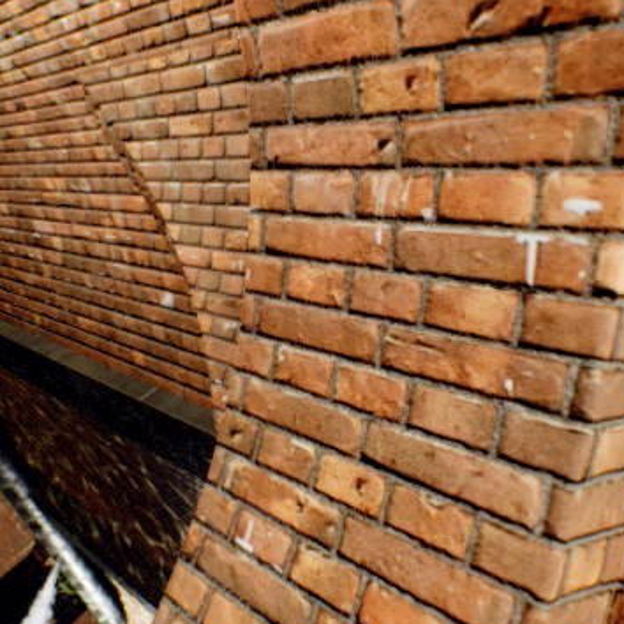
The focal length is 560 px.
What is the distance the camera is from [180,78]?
2.41 m

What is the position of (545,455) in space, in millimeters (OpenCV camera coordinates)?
(321, 199, 766)

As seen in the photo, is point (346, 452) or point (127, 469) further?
point (127, 469)

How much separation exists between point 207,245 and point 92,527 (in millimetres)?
8480

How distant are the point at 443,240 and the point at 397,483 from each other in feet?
1.30

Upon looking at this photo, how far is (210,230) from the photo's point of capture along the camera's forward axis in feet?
8.07

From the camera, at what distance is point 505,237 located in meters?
0.81

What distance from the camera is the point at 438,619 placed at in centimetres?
82

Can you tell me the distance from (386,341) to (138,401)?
2961mm

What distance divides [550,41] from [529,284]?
0.31 metres

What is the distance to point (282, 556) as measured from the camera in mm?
1011

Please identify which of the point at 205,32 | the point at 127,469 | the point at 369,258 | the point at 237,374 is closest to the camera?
the point at 369,258

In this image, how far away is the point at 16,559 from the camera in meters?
15.5

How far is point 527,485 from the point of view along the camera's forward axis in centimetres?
78

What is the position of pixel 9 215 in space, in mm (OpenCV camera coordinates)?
(-2333, -730, 4387)

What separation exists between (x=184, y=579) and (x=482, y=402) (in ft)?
2.37

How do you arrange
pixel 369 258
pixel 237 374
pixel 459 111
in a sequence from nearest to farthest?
pixel 459 111
pixel 369 258
pixel 237 374

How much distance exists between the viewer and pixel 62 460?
906 centimetres

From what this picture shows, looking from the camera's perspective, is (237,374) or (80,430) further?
(80,430)

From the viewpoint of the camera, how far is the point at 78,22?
273 cm

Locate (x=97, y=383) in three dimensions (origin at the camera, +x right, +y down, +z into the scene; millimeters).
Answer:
(-1506, 512, 3947)

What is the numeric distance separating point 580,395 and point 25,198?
4201mm

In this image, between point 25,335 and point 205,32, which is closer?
point 205,32
